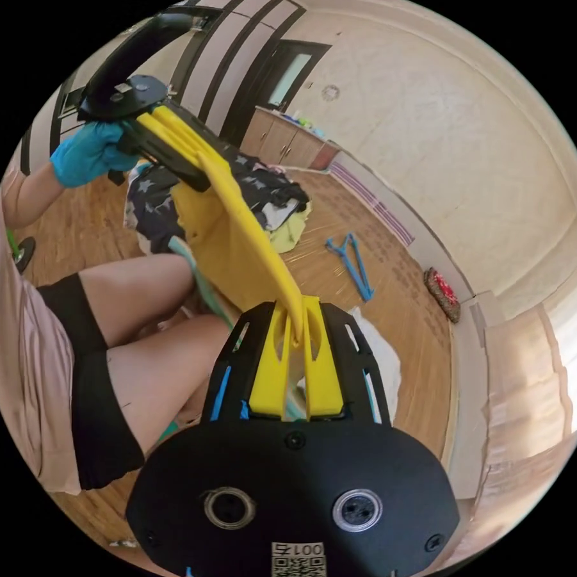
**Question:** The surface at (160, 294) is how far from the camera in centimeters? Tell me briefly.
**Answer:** 34cm from the camera.

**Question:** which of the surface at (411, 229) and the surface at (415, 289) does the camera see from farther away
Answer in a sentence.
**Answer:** It would be the surface at (411, 229).

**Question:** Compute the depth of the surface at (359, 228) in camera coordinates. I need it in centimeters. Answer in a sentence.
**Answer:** That's 126cm.

